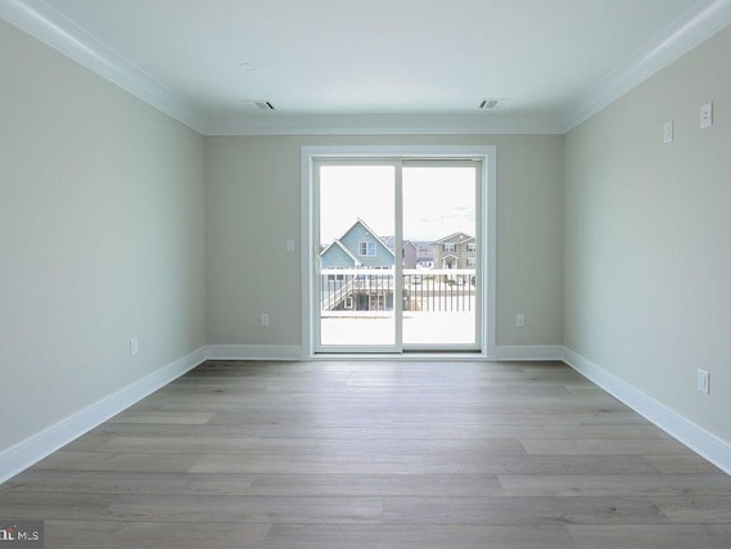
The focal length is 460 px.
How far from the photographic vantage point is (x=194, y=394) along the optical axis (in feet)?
11.8

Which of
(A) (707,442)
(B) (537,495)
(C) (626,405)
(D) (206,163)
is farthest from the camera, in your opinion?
(D) (206,163)

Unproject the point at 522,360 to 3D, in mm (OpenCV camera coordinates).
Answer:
(1575, 866, 4572)

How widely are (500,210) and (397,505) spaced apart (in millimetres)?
3253

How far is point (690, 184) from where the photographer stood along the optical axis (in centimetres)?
261

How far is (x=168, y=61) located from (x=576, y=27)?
8.64ft

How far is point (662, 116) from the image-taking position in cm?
289

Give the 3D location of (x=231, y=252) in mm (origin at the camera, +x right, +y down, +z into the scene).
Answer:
(-1358, -221, 4623)

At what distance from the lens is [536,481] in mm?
2208

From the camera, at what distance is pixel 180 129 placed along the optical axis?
4.08 m

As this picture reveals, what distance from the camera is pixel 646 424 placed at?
9.56 ft

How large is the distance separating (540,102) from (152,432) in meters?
4.00

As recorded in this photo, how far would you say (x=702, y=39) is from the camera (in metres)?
2.51

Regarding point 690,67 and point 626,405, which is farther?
point 626,405

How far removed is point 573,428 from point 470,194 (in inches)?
103

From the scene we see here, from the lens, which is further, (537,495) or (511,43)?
(511,43)

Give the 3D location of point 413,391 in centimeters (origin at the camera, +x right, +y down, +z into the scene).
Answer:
(38, 93, 363)

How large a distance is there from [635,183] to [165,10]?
318cm

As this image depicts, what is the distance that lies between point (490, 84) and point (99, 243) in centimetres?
305

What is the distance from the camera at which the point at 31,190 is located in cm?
240

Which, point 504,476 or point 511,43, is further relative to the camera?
point 511,43

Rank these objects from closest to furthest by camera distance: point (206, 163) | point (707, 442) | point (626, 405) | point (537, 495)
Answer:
point (537, 495) → point (707, 442) → point (626, 405) → point (206, 163)

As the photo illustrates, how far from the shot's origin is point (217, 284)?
4.64 meters
